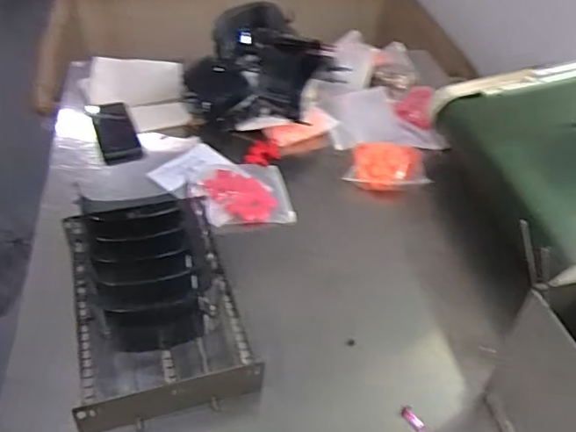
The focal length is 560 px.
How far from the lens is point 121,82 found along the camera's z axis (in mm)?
1108

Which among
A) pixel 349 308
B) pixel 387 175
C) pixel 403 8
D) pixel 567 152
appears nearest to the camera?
pixel 349 308

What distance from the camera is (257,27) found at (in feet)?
3.693

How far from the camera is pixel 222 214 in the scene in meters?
0.894

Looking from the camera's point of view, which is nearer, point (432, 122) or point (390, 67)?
point (432, 122)

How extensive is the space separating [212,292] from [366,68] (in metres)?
0.642

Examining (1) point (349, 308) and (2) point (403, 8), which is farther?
(2) point (403, 8)

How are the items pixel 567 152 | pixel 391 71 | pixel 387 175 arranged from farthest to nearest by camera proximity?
pixel 391 71, pixel 387 175, pixel 567 152

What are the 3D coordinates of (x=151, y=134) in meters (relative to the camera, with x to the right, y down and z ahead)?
(-0.269, -0.160, 1.095)

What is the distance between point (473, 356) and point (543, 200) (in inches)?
10.11

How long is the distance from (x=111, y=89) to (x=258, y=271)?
53.4cm

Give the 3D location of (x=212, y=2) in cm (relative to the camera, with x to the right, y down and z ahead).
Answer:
(-25.4, -72.5, 188.5)

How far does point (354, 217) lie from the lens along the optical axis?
0.930 metres

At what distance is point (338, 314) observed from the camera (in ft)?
2.554

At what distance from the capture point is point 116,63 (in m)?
1.106

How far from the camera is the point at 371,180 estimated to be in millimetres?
967

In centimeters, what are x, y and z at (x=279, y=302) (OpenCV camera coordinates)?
(-1.2, 12.4, 79.6)

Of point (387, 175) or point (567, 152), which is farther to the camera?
point (387, 175)

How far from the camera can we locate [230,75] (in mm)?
1087

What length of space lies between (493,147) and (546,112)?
128mm

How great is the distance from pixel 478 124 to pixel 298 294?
0.438 meters

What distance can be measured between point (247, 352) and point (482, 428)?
11.67 inches

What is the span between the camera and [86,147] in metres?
1.000
